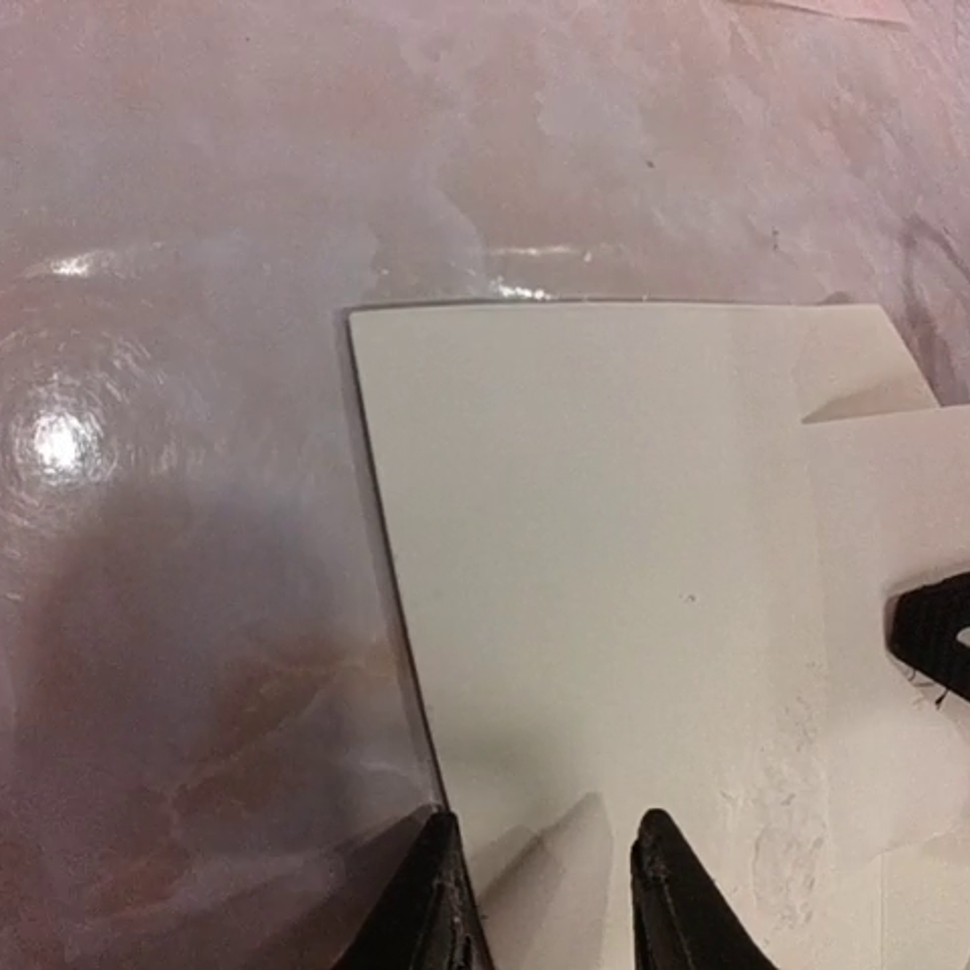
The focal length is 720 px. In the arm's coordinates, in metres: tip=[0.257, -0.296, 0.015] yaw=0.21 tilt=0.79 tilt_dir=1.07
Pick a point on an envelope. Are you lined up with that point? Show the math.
Envelope: pixel (599, 566)
Spot straight below the gripper: (516, 822)
Offset right in the picture ≈ 0.016 m
Offset up in the picture ≈ 0.040 m
Picture right, in the arm's axes = (cos(yaw), sin(yaw)) = (cos(0.21), sin(0.21)) = (0.978, 0.208)
Picture up, in the arm's axes = (-sin(yaw), cos(yaw)) = (-0.208, 0.978)
Move = offset right · picture right + offset up · picture up = 0.016 · (0.978, 0.208) + 0.040 · (-0.208, 0.978) = (0.007, 0.042) m
Goal = tip + move = (0.257, -0.296) + (0.007, 0.042) = (0.264, -0.254) m
Length of the move = √(0.007² + 0.042²) = 0.043 m
Lined up (within 0.02 m)? 0.043 ≥ 0.02, so no
